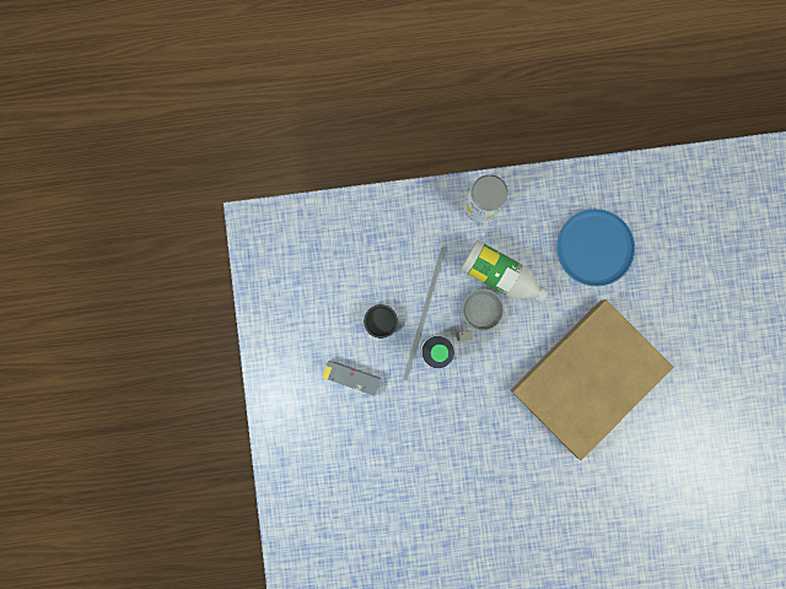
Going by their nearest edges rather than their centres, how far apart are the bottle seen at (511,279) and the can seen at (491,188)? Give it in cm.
About 4.0 cm.
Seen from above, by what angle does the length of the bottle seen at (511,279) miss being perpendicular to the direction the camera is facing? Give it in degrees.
About 29°.
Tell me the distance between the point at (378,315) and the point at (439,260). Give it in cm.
About 16.1 cm.
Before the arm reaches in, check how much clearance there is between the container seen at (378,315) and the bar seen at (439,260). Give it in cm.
About 4.2 cm.
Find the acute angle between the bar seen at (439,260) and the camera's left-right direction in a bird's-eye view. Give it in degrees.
About 74°.
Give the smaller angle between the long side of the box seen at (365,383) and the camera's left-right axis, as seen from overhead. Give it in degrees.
About 19°.
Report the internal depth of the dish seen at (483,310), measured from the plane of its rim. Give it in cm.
About 1.8 cm.
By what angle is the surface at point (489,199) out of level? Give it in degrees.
About 0°.
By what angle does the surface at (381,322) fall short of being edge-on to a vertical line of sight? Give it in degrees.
About 90°.
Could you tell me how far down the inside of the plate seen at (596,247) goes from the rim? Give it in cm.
About 0.8 cm.
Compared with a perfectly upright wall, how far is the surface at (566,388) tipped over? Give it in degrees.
About 90°.
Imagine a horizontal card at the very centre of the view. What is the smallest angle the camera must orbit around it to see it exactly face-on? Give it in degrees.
About 3°.
